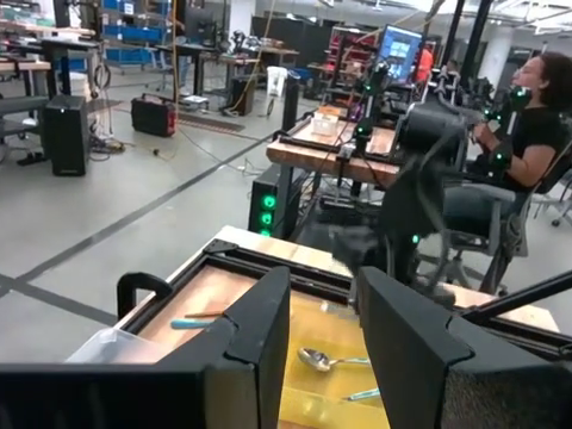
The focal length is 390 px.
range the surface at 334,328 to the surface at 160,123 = 439 cm
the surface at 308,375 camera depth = 58 cm
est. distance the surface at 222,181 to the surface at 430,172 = 333 cm
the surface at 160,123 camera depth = 456 cm
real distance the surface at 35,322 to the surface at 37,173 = 200 cm
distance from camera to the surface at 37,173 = 330 cm
